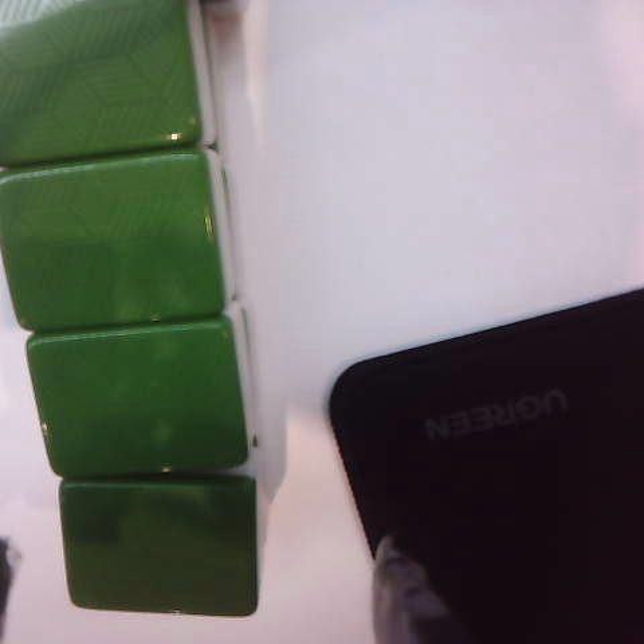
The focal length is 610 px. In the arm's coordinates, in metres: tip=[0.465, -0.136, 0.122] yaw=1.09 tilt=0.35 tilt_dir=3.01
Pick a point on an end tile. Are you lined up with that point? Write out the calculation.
End tile: at (158, 544)
Where the gripper would land: (224, 476)
Offset right in the picture ≈ -0.014 m
Offset up in the picture ≈ -0.017 m
Picture right, in the arm's axes = (cos(yaw), sin(yaw)) = (cos(1.09), sin(1.09)) = (0.462, 0.887)
Picture up, in the arm's axes = (-sin(yaw), cos(yaw)) = (-0.887, 0.462)
Move = offset right · picture right + offset up · picture up = -0.014 · (0.462, 0.887) + (-0.017) · (-0.887, 0.462) = (0.009, -0.020) m
New position = tip + move = (0.465, -0.136) + (0.009, -0.020) = (0.474, -0.156) m
Distance to move = √(0.009² + (-0.020)²) = 0.022 m
Lined up (within 0.02 m)? 0.022 ≥ 0.02, so no
